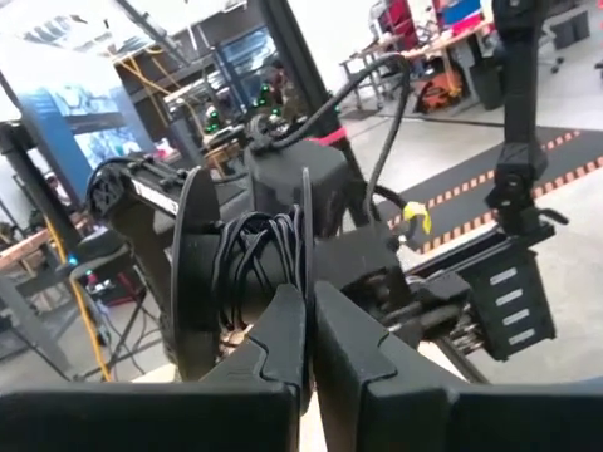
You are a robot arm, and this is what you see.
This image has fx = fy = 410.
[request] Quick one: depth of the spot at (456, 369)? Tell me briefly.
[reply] I'd say 0.55 meters.
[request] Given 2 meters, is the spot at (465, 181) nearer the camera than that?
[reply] No.
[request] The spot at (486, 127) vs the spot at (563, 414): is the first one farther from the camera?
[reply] Yes.
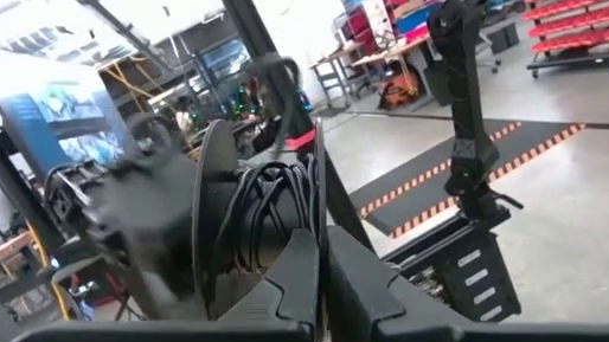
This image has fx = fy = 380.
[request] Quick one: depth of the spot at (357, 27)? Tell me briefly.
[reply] I'd say 5.39 meters.
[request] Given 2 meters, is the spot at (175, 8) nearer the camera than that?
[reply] No.
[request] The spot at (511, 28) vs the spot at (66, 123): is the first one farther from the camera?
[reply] Yes.
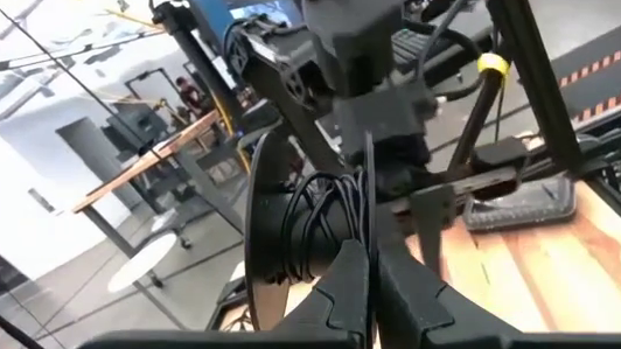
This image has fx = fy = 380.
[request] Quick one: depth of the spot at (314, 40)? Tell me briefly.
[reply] I'd say 0.26 meters.
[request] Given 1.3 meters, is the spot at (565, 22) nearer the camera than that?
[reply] No.
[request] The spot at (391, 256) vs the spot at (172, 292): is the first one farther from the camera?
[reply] No.
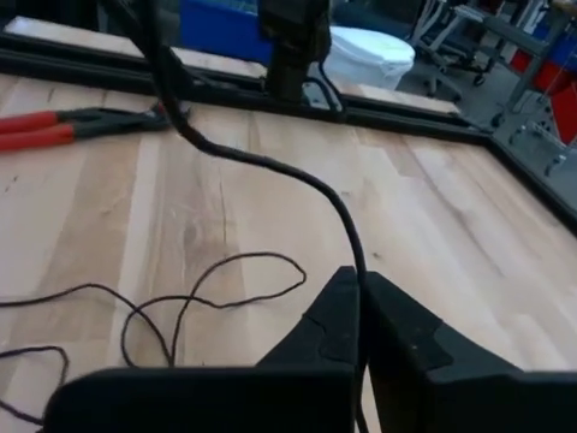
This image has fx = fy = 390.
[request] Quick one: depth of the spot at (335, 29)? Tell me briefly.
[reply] I'd say 1.67 meters.
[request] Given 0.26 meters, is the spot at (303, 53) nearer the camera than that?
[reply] No.
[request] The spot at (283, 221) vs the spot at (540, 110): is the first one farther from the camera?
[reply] No.
